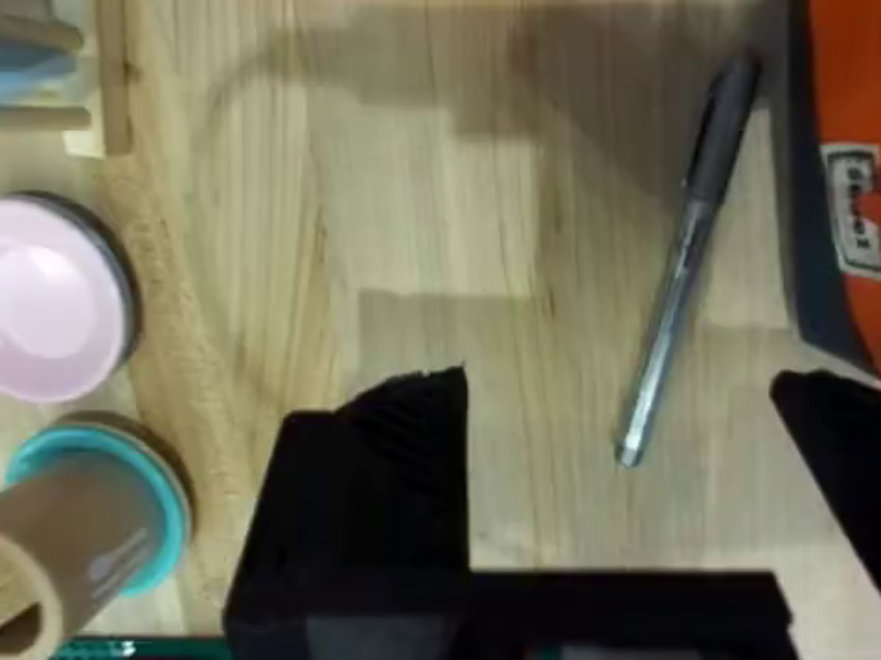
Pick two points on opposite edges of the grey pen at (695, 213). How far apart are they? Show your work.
Physical span: about 14.3 cm
Endpoints: (620, 463), (745, 49)
Apparent span = sqrt((745 - 620)^2 + (463 - 49)^2) = 432 px
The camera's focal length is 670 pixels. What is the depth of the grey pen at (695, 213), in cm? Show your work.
Distance = focal length * physical span / apparent span = 670 * 14.3 / 432 = 22.2 cm
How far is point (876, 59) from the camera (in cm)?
15.6
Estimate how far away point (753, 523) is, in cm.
25.6
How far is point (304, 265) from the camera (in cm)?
25.0
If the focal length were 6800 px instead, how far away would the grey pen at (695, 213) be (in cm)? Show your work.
Distance = focal length * physical span / apparent span = 6800 * 14.3 / 432 = 225.1 cm
